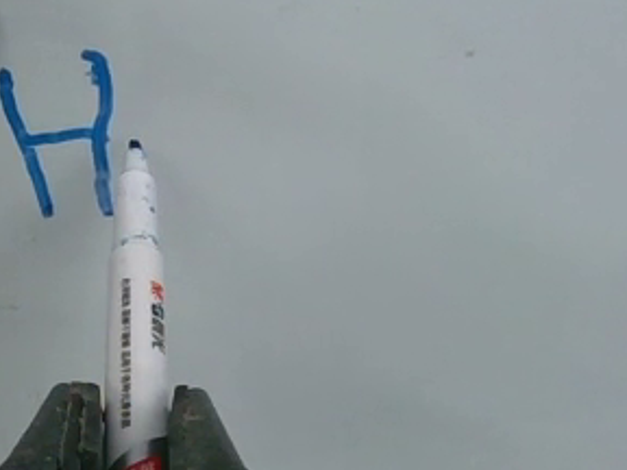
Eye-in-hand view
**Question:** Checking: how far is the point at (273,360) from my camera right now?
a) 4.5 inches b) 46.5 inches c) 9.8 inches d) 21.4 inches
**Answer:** c

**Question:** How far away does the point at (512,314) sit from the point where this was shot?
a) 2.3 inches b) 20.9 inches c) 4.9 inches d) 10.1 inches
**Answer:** d

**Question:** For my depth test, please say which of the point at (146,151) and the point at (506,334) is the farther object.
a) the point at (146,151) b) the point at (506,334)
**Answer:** b

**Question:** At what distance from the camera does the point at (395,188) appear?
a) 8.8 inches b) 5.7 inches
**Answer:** a

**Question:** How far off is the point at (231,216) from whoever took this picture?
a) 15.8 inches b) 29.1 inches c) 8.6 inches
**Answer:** c

